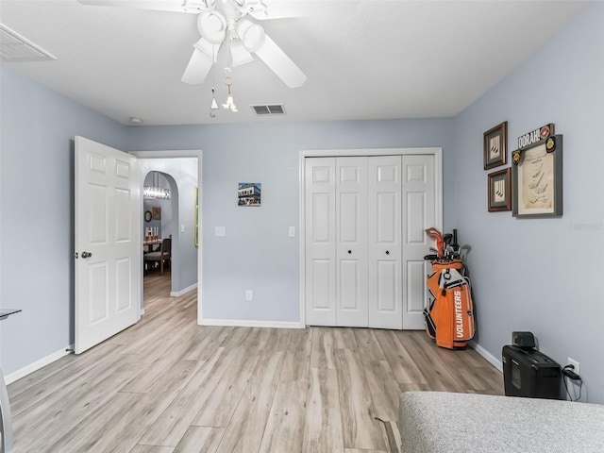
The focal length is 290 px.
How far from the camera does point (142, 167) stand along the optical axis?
4.18 m

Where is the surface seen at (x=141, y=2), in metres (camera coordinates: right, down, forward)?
(-0.67, -0.93, 1.20)

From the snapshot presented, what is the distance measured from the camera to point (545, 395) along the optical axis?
5.54ft

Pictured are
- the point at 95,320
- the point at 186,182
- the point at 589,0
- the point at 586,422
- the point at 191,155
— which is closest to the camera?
the point at 586,422

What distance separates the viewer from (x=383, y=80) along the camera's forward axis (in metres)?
2.43

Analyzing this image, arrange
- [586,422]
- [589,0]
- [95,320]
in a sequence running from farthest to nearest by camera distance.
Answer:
[95,320] > [589,0] > [586,422]

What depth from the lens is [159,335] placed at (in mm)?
3182

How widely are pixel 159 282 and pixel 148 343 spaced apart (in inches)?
131

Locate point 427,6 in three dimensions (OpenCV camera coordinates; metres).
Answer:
(0.70, -1.22, 1.59)

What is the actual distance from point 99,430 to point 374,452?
1618 mm

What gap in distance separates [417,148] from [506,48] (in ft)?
4.47

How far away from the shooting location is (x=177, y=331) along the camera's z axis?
3.30m

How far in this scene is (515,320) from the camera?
2.25 m

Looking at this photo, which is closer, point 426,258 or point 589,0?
point 589,0

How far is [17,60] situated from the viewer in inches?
83.8

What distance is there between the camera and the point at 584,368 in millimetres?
1635

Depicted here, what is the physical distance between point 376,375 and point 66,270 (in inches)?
118

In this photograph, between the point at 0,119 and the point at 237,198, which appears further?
the point at 237,198

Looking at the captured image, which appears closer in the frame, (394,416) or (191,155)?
(394,416)

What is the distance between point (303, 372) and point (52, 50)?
119 inches

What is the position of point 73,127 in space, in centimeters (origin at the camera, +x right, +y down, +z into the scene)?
(-224, -96, 281)

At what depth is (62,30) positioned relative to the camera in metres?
1.80

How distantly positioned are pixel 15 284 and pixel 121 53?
6.45 feet
